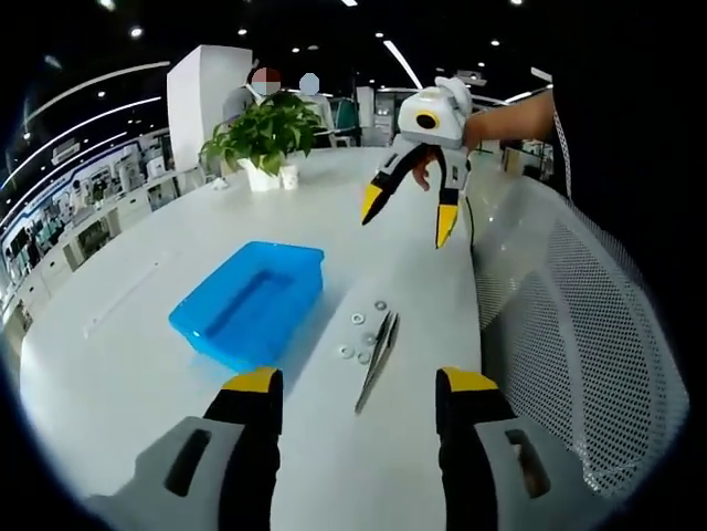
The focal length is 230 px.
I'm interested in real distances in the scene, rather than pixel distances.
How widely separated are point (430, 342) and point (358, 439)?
0.122m

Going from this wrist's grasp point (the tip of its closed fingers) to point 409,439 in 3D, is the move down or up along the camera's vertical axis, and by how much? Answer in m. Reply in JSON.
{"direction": "down", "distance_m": 0.078}

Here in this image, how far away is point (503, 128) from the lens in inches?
9.91

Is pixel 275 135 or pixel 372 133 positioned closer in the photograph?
pixel 275 135

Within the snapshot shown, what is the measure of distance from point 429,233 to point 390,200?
0.191 metres

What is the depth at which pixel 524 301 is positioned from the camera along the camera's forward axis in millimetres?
225

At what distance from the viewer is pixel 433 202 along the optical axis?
0.565 meters

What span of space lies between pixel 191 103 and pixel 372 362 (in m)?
3.648

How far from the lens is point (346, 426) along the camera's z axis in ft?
0.515

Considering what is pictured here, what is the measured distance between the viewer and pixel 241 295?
0.930 ft

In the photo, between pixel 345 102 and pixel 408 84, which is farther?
pixel 408 84

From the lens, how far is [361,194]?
2.035 feet

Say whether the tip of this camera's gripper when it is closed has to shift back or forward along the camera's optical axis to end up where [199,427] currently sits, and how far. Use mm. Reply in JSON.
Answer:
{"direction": "back", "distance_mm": 64}

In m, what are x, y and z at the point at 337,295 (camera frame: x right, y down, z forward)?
(-0.025, 0.036, 0.289)

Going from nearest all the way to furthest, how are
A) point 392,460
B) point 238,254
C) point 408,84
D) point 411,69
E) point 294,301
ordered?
point 392,460 → point 294,301 → point 238,254 → point 411,69 → point 408,84

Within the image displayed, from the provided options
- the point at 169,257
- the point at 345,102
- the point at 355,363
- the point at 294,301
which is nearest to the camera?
the point at 355,363

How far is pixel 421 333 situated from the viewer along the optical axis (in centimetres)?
23.6

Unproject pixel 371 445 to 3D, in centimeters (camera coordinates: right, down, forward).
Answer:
(1.1, 13.9, 14.3)

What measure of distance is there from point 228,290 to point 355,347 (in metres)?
0.177

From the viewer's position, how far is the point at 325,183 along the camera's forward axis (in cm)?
73.4

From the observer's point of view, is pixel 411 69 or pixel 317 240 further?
pixel 411 69

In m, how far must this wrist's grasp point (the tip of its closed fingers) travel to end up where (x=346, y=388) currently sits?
0.088

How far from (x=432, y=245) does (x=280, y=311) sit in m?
0.280

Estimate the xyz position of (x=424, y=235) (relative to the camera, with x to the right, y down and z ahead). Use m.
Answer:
(0.125, -0.059, 0.417)

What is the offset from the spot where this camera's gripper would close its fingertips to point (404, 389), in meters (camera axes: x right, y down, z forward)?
(0.039, 0.050, 0.068)

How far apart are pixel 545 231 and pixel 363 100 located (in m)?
5.936

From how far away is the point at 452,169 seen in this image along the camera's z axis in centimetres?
23.6
